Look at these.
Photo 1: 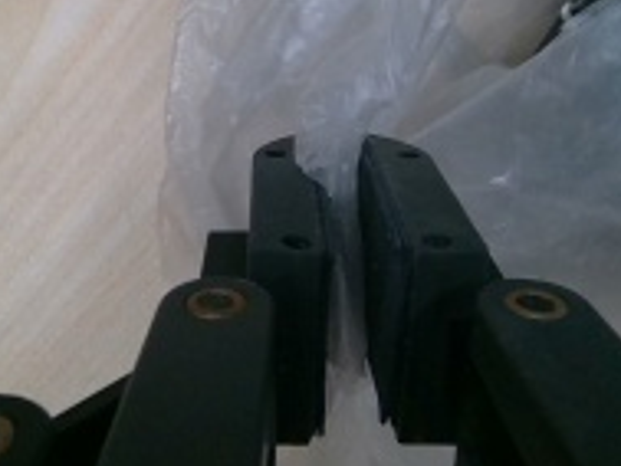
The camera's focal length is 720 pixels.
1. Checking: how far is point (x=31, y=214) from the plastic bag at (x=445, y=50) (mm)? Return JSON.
{"value_mm": 89}
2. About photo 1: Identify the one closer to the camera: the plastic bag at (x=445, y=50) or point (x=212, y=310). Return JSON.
{"value": "point (x=212, y=310)"}
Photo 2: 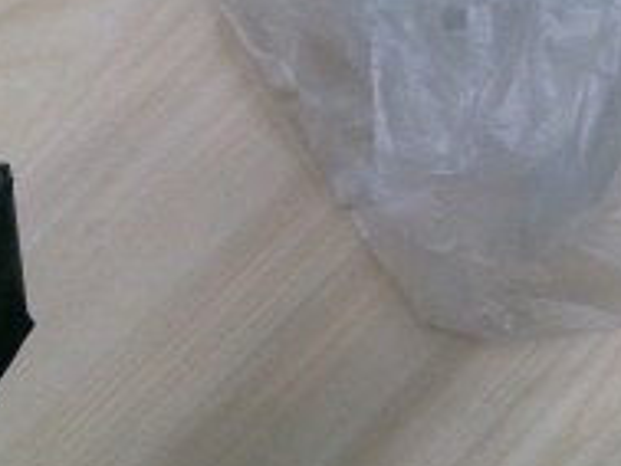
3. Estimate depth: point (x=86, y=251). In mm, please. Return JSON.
{"value_mm": 184}
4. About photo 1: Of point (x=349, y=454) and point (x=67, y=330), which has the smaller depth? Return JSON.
{"value": "point (x=349, y=454)"}
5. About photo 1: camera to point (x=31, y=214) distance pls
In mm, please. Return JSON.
{"value_mm": 145}
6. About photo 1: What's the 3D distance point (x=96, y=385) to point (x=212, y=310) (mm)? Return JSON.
{"value_mm": 76}
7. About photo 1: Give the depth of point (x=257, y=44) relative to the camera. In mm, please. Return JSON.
{"value_mm": 134}
